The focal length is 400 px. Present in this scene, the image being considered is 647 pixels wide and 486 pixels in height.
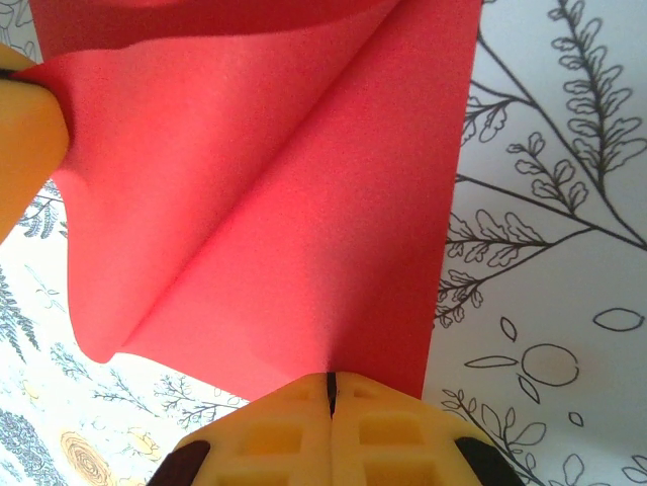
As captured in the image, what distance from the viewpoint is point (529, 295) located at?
0.067m

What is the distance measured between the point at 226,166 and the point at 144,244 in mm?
31

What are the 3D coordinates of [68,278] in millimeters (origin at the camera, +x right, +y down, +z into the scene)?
(-81, 11, 123)

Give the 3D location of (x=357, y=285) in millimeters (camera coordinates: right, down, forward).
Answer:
(6, 8, 80)

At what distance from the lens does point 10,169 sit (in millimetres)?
69

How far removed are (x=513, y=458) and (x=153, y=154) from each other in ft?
0.313

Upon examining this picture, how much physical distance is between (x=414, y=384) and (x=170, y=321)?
67 millimetres

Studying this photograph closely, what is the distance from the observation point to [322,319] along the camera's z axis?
0.086m

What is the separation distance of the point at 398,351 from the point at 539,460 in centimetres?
3.5

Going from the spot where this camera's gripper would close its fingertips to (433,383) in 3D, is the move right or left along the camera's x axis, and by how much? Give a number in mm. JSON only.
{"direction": "right", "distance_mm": 21}

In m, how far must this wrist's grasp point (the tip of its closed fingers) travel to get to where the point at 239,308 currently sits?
0.030

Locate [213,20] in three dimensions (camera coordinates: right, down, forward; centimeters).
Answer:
(-2.0, -4.0, 7.0)

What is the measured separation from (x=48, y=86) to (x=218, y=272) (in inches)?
1.98

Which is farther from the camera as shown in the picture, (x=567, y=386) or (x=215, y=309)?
(x=215, y=309)

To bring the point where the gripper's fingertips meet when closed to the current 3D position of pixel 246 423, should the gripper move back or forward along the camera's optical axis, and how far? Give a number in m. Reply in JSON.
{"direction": "back", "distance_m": 0.025}

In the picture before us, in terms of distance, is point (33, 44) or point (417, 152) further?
point (33, 44)

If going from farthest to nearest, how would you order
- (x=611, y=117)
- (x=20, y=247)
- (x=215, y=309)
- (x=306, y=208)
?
(x=20, y=247) → (x=215, y=309) → (x=306, y=208) → (x=611, y=117)

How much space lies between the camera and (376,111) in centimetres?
6.5

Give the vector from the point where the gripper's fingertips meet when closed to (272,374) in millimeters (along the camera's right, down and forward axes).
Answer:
(-15, -2, 7)

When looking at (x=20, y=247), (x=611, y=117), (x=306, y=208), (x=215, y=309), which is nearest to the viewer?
(x=611, y=117)

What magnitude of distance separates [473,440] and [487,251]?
3.1 centimetres

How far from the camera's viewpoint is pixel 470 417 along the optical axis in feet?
0.266

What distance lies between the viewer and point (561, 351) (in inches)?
2.68

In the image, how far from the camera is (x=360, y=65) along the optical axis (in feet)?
0.208

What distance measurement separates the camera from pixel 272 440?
7.1cm

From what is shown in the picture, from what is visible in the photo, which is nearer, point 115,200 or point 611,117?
point 611,117

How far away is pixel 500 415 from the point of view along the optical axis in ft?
0.255
